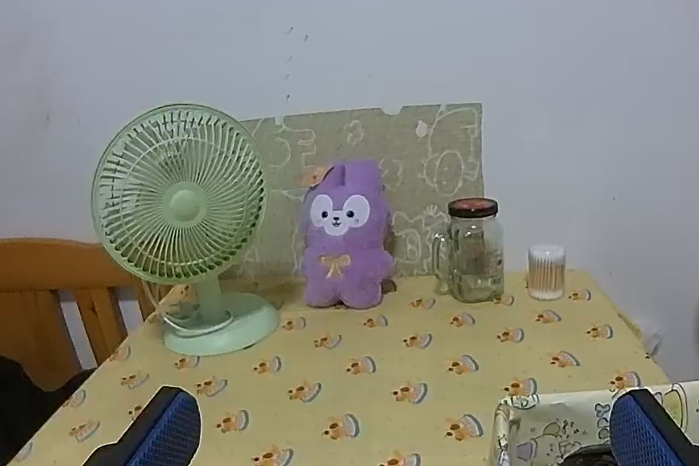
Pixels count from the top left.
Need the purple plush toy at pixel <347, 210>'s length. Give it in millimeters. 218 mm.
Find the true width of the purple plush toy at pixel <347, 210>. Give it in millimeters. 120 mm.
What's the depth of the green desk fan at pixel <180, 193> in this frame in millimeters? 502 mm.
